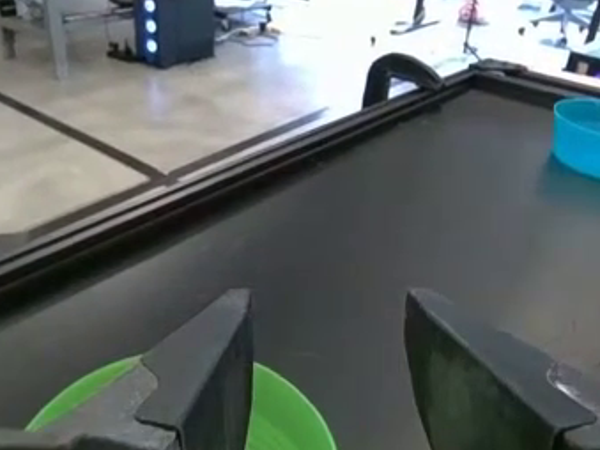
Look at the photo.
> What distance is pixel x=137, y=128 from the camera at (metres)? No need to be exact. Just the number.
2.4
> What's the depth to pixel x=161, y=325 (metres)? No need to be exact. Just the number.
0.3
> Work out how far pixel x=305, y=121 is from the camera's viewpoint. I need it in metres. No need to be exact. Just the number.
2.6
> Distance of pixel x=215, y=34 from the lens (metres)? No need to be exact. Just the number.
3.3
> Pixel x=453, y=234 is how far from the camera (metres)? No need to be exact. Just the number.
0.4
